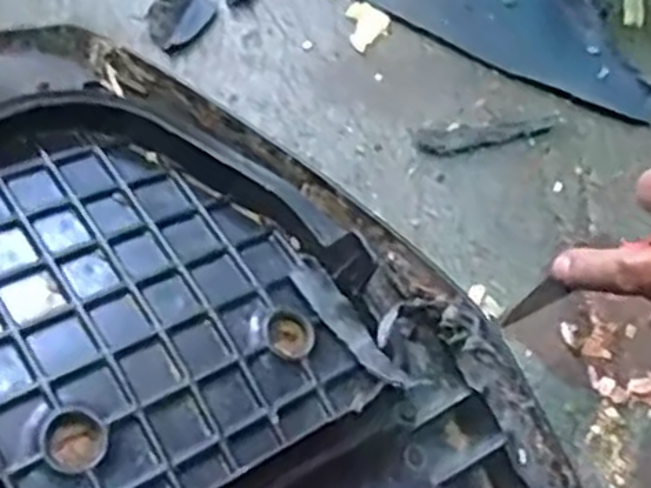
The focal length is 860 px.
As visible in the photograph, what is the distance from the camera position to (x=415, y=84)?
540 millimetres

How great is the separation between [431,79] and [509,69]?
4.9 centimetres

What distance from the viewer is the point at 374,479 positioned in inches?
17.55

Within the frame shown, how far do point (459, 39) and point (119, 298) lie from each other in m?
0.27

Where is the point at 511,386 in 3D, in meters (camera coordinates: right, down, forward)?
(0.098, 0.075, 0.455)

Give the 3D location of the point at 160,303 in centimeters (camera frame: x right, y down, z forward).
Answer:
(-8.2, 3.0, 43.3)

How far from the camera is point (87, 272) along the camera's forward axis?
16.99 inches

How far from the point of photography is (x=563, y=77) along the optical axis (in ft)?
1.76

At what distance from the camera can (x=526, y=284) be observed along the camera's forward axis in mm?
514

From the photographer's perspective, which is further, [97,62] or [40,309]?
[97,62]

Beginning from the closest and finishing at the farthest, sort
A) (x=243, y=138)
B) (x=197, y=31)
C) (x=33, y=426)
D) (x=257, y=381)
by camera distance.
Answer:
(x=33, y=426) → (x=257, y=381) → (x=243, y=138) → (x=197, y=31)

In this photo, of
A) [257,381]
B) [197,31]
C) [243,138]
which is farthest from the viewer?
[197,31]

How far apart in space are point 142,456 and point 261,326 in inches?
3.62

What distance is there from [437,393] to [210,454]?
0.14 meters

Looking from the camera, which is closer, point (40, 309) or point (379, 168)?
point (40, 309)

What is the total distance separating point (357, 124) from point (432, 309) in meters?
0.13

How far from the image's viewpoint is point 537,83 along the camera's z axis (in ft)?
1.76

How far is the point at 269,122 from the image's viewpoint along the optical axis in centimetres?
53.3

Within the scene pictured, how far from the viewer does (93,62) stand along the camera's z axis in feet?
1.64

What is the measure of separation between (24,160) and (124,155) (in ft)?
0.18

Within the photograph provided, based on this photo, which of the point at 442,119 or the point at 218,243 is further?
the point at 442,119

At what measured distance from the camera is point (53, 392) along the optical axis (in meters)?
0.39

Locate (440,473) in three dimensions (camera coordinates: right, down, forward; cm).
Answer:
(6.2, 12.3, 46.6)
